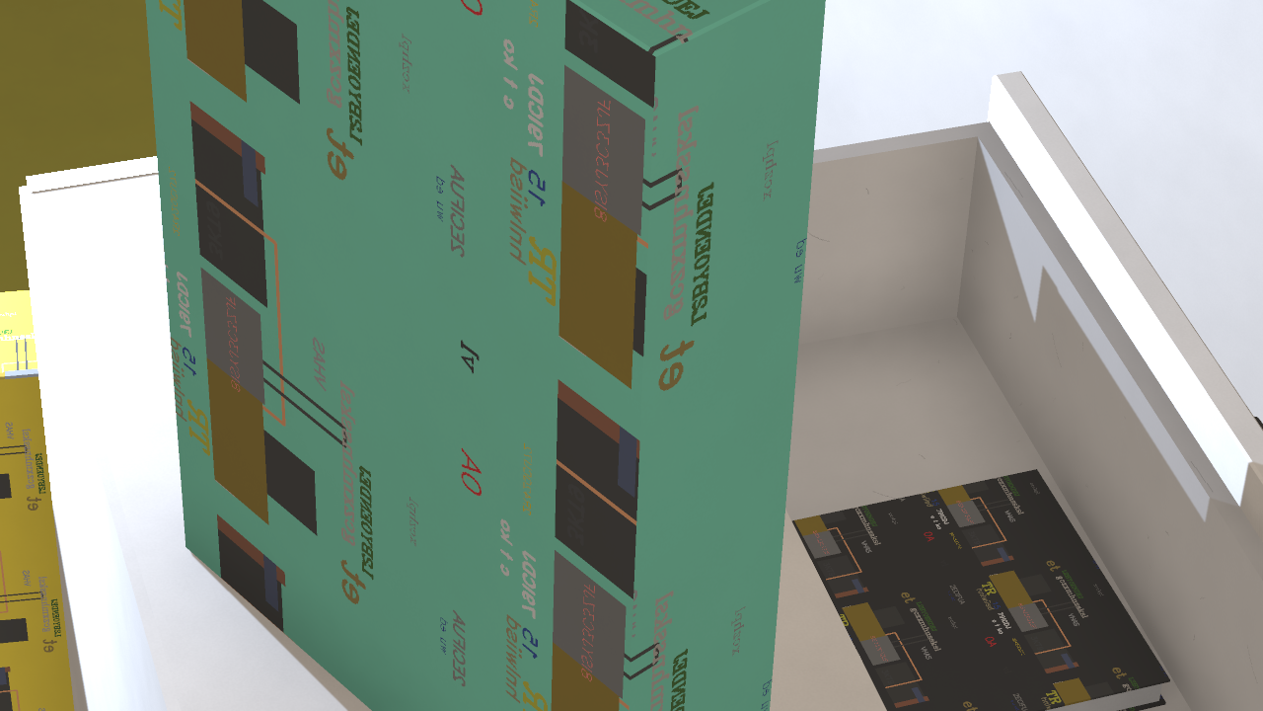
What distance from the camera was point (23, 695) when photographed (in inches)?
56.41

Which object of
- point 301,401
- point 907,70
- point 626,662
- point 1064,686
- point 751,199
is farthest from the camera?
point 907,70

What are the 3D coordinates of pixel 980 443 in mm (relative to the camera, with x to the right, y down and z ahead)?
(134, 34, 1325)

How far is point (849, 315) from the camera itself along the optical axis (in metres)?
1.366

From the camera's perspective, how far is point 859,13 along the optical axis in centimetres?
173.1

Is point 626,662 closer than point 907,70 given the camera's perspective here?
Yes

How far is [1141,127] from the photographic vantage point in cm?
161.7

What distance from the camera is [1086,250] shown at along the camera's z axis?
1.261 meters

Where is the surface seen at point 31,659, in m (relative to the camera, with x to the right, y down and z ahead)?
(-0.248, 0.125, 1.420)

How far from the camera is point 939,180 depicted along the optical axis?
4.381 feet

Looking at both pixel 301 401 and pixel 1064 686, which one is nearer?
pixel 301 401

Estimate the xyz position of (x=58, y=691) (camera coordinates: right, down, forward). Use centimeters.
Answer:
(-23.9, 14.0, 143.5)

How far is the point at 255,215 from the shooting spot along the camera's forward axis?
3.149 feet

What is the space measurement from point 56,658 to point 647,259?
0.667m

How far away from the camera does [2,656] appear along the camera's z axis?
1416 mm

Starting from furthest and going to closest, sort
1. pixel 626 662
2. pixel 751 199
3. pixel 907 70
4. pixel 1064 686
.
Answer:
pixel 907 70
pixel 1064 686
pixel 626 662
pixel 751 199

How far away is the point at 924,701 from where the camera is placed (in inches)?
47.28

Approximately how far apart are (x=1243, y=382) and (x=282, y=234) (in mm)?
793

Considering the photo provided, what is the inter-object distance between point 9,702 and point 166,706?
0.417m

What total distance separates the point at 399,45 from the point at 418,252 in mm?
62

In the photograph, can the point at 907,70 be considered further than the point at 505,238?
Yes

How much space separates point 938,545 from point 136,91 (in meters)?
2.083

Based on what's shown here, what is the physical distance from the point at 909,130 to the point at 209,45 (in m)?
0.845
